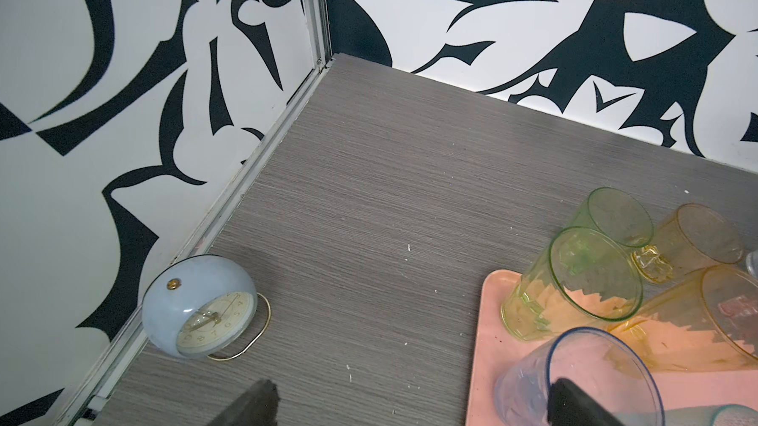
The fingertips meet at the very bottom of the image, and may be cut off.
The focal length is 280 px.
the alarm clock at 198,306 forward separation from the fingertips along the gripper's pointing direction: 134mm.
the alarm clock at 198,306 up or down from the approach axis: Down.
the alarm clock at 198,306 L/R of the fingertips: Left.
